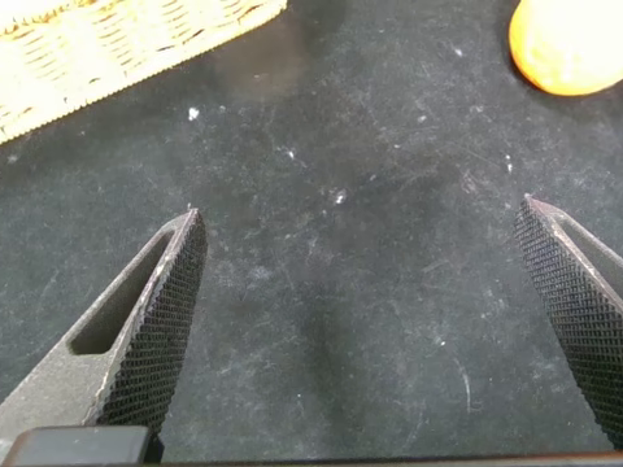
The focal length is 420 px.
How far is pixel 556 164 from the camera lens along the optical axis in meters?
0.236

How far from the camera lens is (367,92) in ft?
0.777

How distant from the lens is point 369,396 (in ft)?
0.660

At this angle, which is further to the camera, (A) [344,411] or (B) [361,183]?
(B) [361,183]

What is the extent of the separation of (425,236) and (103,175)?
0.553 feet

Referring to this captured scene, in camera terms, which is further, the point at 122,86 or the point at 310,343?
the point at 122,86

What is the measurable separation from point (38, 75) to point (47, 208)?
62 mm

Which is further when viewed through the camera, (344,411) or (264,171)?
(264,171)

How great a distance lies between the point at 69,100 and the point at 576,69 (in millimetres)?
259

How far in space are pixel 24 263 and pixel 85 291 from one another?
32mm

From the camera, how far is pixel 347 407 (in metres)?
0.199

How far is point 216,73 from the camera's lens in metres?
0.233

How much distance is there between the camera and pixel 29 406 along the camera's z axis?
6.8 cm

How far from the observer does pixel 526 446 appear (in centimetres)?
20.1

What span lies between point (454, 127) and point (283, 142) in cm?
9.8

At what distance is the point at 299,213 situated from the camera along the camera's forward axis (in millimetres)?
219

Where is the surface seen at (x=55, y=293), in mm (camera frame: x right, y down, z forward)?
(-120, 28, 201)

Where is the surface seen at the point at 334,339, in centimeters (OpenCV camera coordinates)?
(1.1, 5.2, 20.6)

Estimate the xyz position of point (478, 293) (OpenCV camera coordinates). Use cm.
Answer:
(8.8, 3.2, 21.6)

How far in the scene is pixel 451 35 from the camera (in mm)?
249

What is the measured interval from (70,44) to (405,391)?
22.0 cm
